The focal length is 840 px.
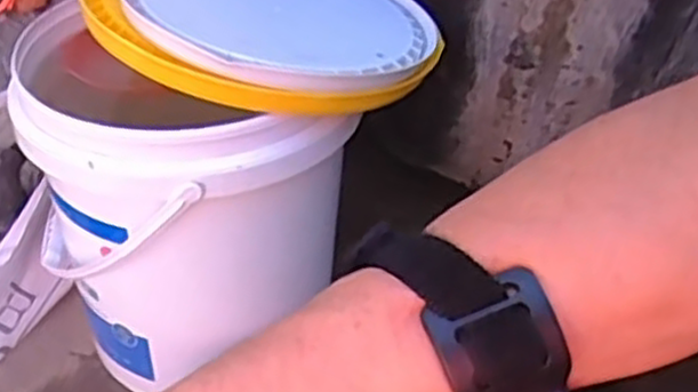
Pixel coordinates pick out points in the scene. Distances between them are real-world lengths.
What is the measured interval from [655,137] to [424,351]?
10.0 cm

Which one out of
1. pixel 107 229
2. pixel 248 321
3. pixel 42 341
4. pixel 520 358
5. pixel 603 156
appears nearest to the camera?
pixel 520 358

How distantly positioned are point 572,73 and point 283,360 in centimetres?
67.8

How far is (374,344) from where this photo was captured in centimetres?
24.4

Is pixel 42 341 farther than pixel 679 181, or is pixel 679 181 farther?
pixel 42 341

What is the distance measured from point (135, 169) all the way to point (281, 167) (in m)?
0.110

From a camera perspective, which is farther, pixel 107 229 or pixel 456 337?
pixel 107 229

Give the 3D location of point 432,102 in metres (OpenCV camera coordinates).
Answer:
(0.092, -0.104, 0.965)

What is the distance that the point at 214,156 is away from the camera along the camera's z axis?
61.5 cm

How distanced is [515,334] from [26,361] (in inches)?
28.51

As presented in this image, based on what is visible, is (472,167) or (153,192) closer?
(153,192)

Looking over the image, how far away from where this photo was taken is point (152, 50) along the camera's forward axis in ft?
1.975

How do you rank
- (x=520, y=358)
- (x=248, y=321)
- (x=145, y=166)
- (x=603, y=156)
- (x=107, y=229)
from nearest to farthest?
(x=520, y=358) → (x=603, y=156) → (x=145, y=166) → (x=107, y=229) → (x=248, y=321)

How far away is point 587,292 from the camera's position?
0.252 metres

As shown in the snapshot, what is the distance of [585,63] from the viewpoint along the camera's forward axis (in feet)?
2.761

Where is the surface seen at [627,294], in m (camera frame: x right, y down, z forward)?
(0.081, 0.029, 0.256)

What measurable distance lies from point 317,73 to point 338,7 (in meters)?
0.149

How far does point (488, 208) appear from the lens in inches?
10.56

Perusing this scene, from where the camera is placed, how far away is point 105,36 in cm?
62.5

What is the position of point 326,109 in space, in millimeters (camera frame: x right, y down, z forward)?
(-17, -64, 624)

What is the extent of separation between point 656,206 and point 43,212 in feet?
2.180

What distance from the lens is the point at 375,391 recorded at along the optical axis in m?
0.240

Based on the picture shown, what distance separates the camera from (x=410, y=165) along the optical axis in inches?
43.33
